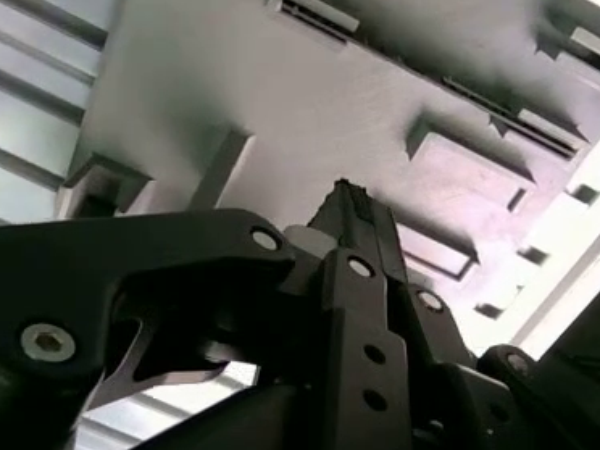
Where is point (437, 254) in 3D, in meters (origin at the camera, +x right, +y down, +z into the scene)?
(0.067, 0.014, 0.311)

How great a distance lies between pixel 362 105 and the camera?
11.42 inches

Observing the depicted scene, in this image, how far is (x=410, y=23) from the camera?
0.893ft

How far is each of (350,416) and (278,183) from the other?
0.771 feet

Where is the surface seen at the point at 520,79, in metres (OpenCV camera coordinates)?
(0.095, -0.063, 0.280)

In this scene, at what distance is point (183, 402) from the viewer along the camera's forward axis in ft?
1.297

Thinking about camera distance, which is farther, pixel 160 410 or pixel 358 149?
pixel 160 410

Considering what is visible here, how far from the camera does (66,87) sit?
306mm

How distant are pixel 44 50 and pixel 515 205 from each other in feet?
0.748

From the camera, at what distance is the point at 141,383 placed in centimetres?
10.4

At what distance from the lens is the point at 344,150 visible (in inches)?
11.82

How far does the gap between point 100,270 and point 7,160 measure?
0.879ft

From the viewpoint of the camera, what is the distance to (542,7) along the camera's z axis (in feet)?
0.871

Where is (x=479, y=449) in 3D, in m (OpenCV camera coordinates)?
(0.024, 0.030, 0.085)

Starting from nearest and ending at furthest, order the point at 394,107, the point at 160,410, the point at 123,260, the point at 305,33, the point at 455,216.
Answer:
the point at 123,260
the point at 305,33
the point at 394,107
the point at 455,216
the point at 160,410

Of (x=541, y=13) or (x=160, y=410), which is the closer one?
(x=541, y=13)

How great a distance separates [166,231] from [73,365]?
3.7 cm

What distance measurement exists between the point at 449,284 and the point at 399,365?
0.240 m

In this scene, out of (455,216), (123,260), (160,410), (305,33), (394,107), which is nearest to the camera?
(123,260)

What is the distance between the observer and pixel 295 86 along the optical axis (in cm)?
28.9

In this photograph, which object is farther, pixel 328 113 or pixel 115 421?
pixel 115 421

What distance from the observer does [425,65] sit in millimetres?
280

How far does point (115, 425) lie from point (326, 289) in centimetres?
34.1
